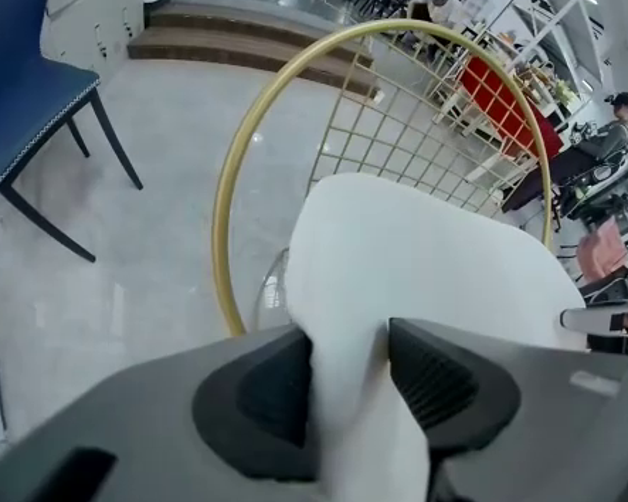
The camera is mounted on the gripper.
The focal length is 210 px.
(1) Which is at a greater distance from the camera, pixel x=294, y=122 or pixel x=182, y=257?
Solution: pixel x=294, y=122
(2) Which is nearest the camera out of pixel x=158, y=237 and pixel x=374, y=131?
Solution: pixel x=158, y=237
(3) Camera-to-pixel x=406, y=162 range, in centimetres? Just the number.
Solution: 118.1
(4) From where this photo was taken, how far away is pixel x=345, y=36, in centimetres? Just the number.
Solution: 13.2
